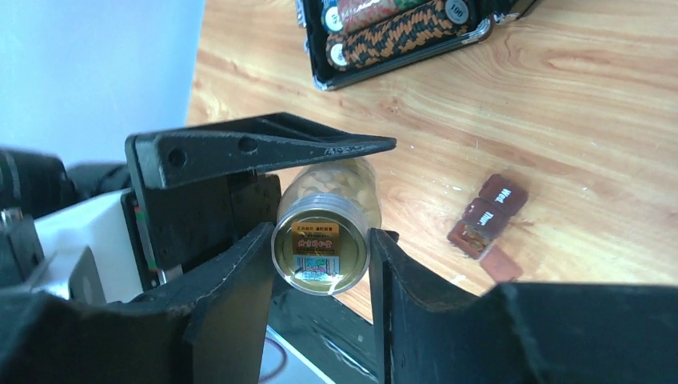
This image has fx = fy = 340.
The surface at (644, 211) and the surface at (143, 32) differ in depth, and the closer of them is the surface at (644, 211).
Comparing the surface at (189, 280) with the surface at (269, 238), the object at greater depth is the surface at (269, 238).
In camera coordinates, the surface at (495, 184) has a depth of three hundred thirty-six millimetres.
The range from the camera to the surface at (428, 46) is three hundred fifty-eight millimetres.
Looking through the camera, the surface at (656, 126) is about two hundred eighty-one millimetres away.
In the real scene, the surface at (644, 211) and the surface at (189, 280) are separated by three hundred sixty-three millimetres, point to point.
